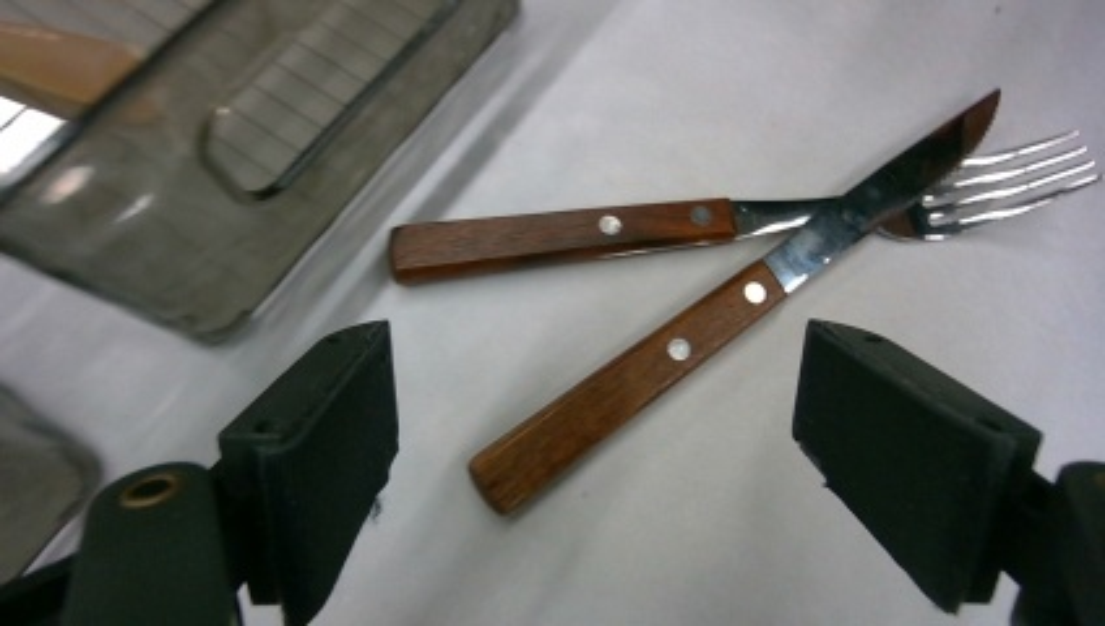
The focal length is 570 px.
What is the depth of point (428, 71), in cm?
16.2
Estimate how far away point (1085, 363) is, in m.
0.166
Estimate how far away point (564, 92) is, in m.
0.185
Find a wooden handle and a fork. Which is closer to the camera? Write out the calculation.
Wooden handle: pixel (517, 465), depth: about 13.9 cm
Fork: pixel (1009, 181), depth: about 18.4 cm
Depths: 13.9 < 18.4
Closer: wooden handle
